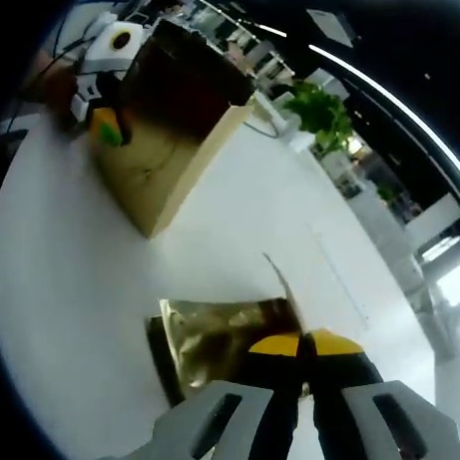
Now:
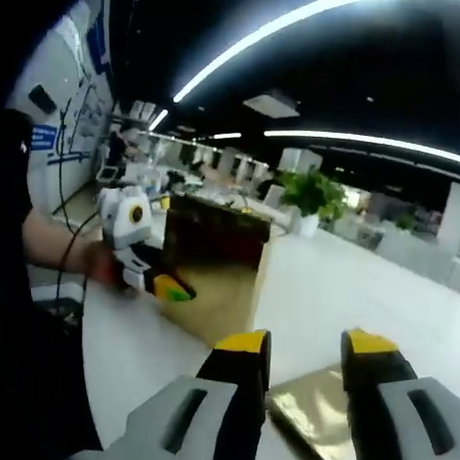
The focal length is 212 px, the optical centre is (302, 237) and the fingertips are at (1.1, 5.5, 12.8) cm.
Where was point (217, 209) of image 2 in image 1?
[200, 44]
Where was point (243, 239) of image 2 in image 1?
[211, 94]
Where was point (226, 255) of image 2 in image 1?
[181, 107]
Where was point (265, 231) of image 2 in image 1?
[243, 95]
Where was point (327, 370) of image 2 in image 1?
[237, 309]
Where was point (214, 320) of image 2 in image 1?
[133, 181]
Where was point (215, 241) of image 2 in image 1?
[177, 86]
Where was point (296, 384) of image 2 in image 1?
[193, 309]
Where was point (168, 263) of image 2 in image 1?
[120, 99]
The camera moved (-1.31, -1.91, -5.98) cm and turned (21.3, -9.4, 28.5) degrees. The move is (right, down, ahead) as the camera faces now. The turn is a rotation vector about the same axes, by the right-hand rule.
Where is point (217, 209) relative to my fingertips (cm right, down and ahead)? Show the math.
In image 1: (200, 44)
Lens distortion: too large to triangulate
Depth by eye: about 19.6 cm
Right of the camera: about -8.3 cm
Down from the camera: about -2.8 cm
From the fingertips = (right, down, depth) - fingertips = (-8.3, -2.8, 19.6) - (1.1, 5.5, 12.8) = (-9.4, -8.3, 6.8) cm
Is that point where the fingertips would close? no
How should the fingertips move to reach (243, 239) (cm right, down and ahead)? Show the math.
In image 1: (211, 94)
Lens distortion: too large to triangulate
Depth by eye: about 19.6 cm
Right of the camera = (x - centre x) * depth / focal length = (243 - 302) * 19.6 / 212 = -5.5 cm
Down from the camera = (y - centre y) * depth / focal length = (239 - 237) * 19.6 / 212 = 0.2 cm
From the fingertips = (right, down, depth) - fingertips = (-5.5, 0.2, 19.6) - (1.1, 5.5, 12.8) = (-6.6, -5.3, 6.8) cm
Is that point where the fingertips would close? no
